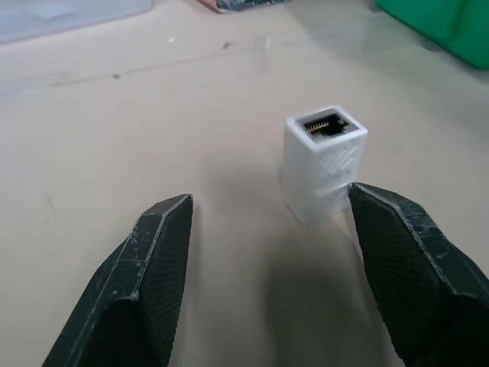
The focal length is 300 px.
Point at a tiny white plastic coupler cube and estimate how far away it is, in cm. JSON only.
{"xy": [324, 165], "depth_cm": 9.0}
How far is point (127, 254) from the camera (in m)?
0.064
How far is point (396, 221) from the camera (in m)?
0.071
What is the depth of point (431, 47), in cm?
19.9
